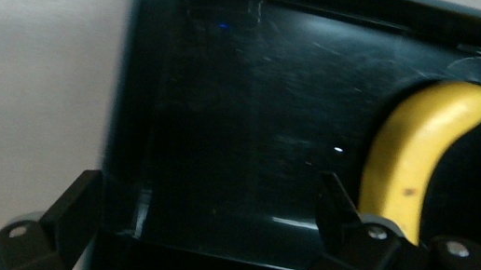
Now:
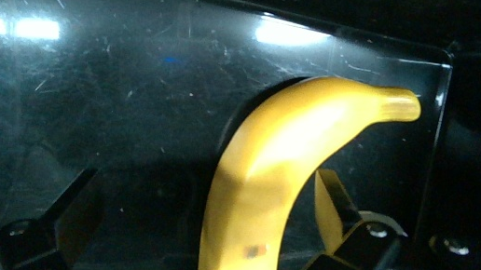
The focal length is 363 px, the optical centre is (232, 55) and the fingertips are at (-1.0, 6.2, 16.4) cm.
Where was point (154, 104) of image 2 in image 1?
[332, 95]
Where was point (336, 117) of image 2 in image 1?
[467, 110]
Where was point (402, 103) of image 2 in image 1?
out of view
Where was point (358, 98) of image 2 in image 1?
out of view
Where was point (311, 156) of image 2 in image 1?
[449, 135]
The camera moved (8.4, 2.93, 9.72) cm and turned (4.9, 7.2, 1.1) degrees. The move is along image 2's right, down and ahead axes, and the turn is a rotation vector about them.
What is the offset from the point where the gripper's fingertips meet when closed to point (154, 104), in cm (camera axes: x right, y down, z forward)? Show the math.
Match in image 1: (332, 95)
Lens distortion: small
With the camera's turn undone = (332, 95) rotated by (-4.9, -7.2, -1.1) degrees = (286, 124)
Shift in x = 286 − 154 = 132 px
Pixels from centre = 286 − 232 = 54 px
Depth = (focal length × move right − pixels from centre × move ahead) ÷ shift = (363 × 8.4 − 54 × 9.72) ÷ 132 = (3049.2 − 524.88) ÷ 132 = 2524.32 ÷ 132 = 19.1 cm
Right of the camera = (x − centre x) × depth ÷ focal length = (154 − 232) × 19.1 ÷ 363 = -4.1 cm
Down from the camera = (y − centre y) × depth ÷ focal length = (104 − 55) × 19.1 ÷ 363 = 2.6 cm
Offset = (right, down, depth) − fingertips = (-4.1, 2.6, 19.1) − (-1.0, 6.2, 16.4) = (-3.1, -3.6, 2.7) cm
Would the fingertips close on that exact spot? no
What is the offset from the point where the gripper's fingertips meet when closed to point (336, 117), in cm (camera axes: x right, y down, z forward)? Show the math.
Match in image 1: (467, 110)
Lens distortion: small
With the camera's turn undone = (467, 110) rotated by (-4.9, -7.2, -1.1) degrees = (411, 133)
Shift in x = 411 − 336 = 75 px
Pixels from centre = 411 − 232 = 179 px
Depth = (focal length × move right − pixels from centre × move ahead) ÷ shift = (363 × 8.4 − 179 × 9.72) ÷ 75 = (3049.2 − 1739.88) ÷ 75 = 1309.32 ÷ 75 = 17.5 cm
Right of the camera = (x − centre x) × depth ÷ focal length = (336 − 232) × 17.5 ÷ 363 = 5.0 cm
Down from the camera = (y − centre y) × depth ÷ focal length = (117 − 55) × 17.5 ÷ 363 = 3.0 cm
Offset = (right, down, depth) − fingertips = (5.0, 3.0, 17.5) − (-1.0, 6.2, 16.4) = (6.0, -3.2, 1.1) cm
Would the fingertips close on that exact spot? no
